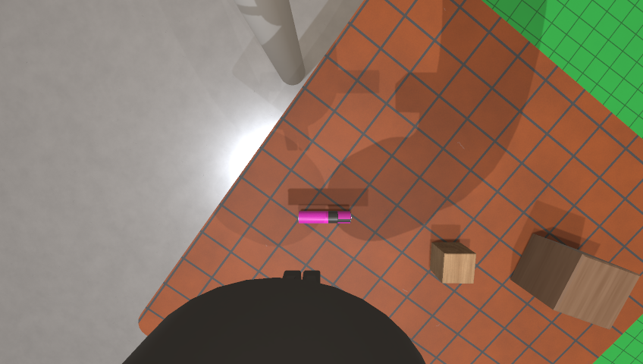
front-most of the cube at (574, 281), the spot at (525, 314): The cube at (574, 281)
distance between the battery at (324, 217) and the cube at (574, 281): 7.3 inches
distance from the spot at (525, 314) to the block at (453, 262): 4.2 inches
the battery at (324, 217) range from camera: 8.4 inches
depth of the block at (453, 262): 8.0 inches
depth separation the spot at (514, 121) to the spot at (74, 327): 32.1 inches
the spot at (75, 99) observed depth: 35.8 inches
